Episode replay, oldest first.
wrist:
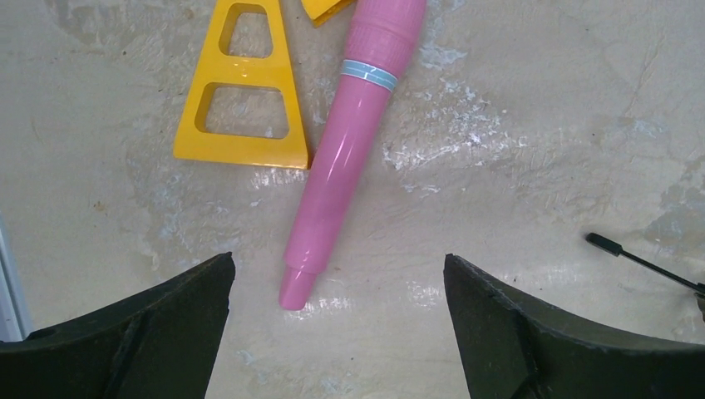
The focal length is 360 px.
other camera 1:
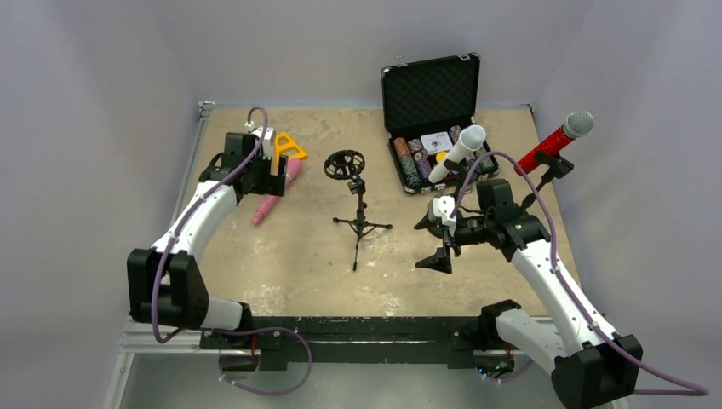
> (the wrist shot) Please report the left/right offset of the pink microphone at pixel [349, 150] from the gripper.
right by 3 mm
